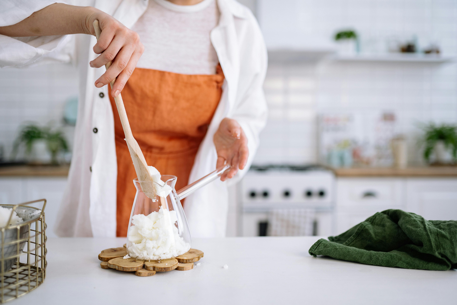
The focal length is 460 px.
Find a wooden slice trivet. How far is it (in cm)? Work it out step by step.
Position in the image: (146, 266)
Edges: (98, 258), (200, 258)
Apparent span = 200 − 98 = 102 px
Physical span ≈ 16.4 cm
Distance = focal length × physical span ÷ apparent span = 460 × 16.4 ÷ 102 = 74.0 cm
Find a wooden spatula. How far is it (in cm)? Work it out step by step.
Position in the image: (129, 136)
Edges: (93, 21), (152, 200)
Apparent span = √((152 − 93)² + (200 − 21)²) = 188 px
Physical span ≈ 29.9 cm
Distance = focal length × physical span ÷ apparent span = 460 × 29.9 ÷ 188 = 73.2 cm
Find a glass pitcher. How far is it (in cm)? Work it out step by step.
Position in the image: (162, 218)
Edges: (136, 258), (226, 164)
Apparent span = √((226 − 136)² + (258 − 164)²) = 130 px
Physical span ≈ 20.9 cm
Distance = focal length × physical span ÷ apparent span = 460 × 20.9 ÷ 130 = 74.0 cm
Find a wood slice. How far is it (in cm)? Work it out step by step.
Position in the image: (126, 264)
Edges: (108, 263), (143, 264)
Apparent span = √((143 − 108)² + (264 − 263)²) = 35 px
Physical span ≈ 5.6 cm
Distance = focal length × physical span ÷ apparent span = 460 × 5.6 ÷ 35 = 73.6 cm
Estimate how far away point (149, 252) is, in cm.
73.0
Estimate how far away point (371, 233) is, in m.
0.826
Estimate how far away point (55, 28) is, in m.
0.789
